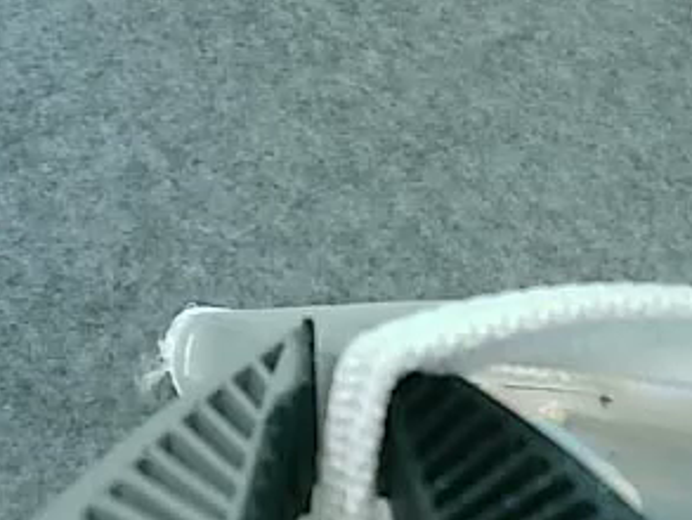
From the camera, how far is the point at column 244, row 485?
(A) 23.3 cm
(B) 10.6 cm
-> B
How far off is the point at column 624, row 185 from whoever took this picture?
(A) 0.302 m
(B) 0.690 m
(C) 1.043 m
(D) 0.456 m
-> D
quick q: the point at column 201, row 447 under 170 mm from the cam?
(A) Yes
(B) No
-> A
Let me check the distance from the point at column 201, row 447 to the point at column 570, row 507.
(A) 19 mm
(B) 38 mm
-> B
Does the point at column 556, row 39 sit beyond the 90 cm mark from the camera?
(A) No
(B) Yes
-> A
